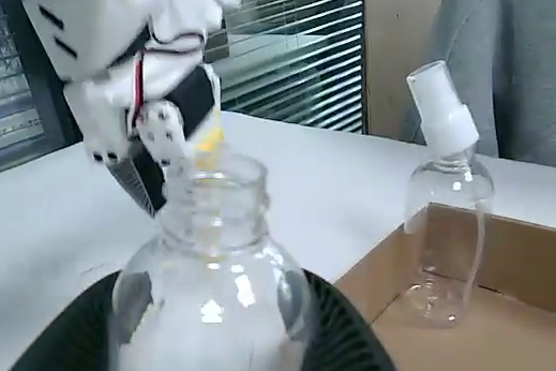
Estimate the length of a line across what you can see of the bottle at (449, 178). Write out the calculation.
Physical size ≈ 13.8 cm
Endpoints: (446, 326), (451, 80)
Apparent size = √((451 − 446)² + (326 − 80)²) = 246 px
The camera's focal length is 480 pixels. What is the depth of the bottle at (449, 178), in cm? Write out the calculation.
Depth = focal length × physical size / apparent size = 480 × 13.8 / 246 = 26.9 cm
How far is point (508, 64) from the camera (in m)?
0.435
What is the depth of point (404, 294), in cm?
30.9
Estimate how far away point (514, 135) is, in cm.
45.2
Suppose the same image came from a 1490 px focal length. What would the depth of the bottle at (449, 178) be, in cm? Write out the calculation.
Depth = focal length × physical size / apparent size = 1490 × 13.8 / 246 = 83.6 cm
